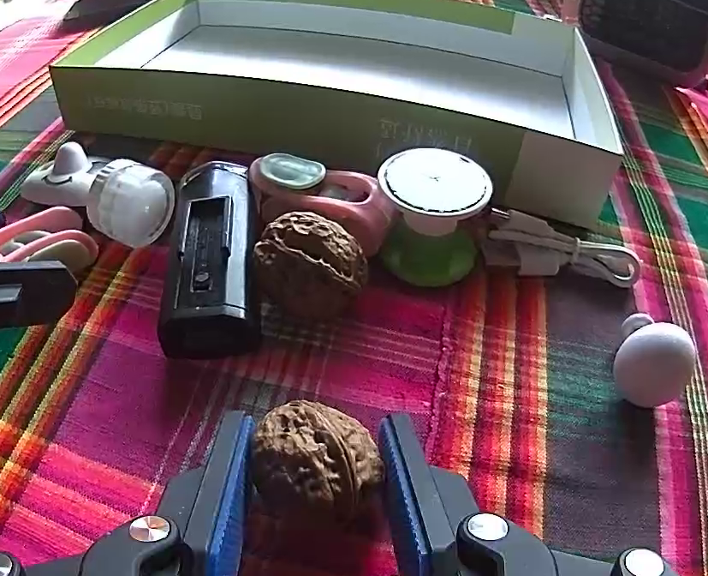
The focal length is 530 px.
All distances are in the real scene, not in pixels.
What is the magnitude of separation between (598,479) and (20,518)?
5.91 inches

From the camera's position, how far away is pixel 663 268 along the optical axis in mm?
181

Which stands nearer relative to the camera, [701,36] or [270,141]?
[270,141]

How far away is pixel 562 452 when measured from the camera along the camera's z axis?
129mm

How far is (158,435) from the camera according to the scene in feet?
0.412

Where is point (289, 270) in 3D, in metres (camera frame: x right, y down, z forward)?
(-0.017, -0.005, 0.139)

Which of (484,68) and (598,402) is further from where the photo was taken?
(484,68)

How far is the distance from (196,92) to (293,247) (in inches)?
3.62

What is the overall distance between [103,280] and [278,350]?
0.066 m

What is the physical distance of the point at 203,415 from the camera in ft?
0.429

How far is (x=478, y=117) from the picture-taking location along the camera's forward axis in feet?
0.554

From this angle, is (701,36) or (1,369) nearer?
(1,369)

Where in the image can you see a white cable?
(562, 253)

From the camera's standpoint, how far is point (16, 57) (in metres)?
0.297

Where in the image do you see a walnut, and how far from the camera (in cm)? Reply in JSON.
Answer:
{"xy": [315, 471], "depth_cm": 9.7}

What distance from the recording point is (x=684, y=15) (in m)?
0.265

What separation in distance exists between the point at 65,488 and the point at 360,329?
9.3 cm

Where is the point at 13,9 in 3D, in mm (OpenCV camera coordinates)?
(-345, -292, 406)

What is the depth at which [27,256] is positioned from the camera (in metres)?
0.149
